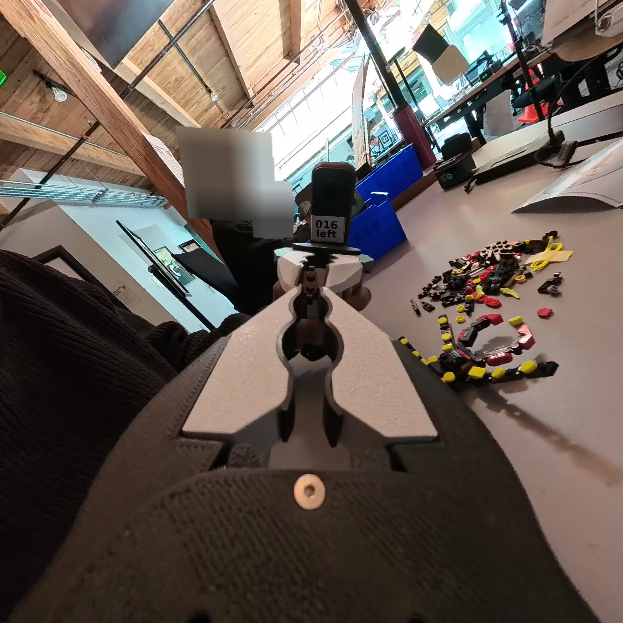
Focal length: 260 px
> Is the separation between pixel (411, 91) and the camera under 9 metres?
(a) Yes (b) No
a
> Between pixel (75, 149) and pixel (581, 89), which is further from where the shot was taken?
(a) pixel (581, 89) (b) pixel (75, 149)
b
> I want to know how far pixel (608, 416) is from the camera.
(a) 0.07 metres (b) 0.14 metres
b
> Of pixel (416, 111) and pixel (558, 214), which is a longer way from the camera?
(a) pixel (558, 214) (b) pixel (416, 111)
b
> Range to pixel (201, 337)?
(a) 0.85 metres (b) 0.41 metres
b
